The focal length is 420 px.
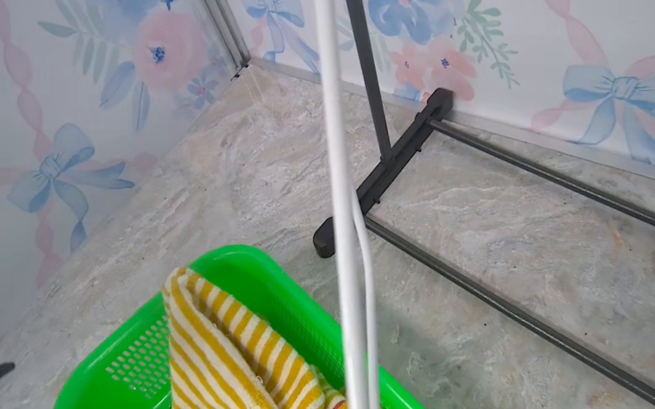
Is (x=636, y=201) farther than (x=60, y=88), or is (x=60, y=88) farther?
(x=60, y=88)

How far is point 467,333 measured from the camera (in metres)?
0.444

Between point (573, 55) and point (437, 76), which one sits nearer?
point (573, 55)

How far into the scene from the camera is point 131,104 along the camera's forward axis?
31.12 inches

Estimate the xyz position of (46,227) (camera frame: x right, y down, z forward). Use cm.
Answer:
(-44.2, 4.1, 72.8)

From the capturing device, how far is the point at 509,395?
39.2cm

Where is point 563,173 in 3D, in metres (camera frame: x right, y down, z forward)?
(0.314, -0.038, 0.526)

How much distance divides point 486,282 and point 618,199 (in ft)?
0.629

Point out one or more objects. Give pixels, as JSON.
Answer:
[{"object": "bare hanger", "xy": [336, 154]}]

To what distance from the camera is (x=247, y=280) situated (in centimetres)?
49.2

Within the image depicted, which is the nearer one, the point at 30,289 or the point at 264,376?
the point at 264,376

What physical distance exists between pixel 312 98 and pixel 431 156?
0.252 metres

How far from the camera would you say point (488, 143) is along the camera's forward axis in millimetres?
603

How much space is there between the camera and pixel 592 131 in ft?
1.814

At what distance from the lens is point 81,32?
2.317 ft

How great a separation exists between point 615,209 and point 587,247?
0.204 ft

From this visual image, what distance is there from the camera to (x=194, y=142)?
77.9 cm

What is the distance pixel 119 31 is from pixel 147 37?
4.7 centimetres
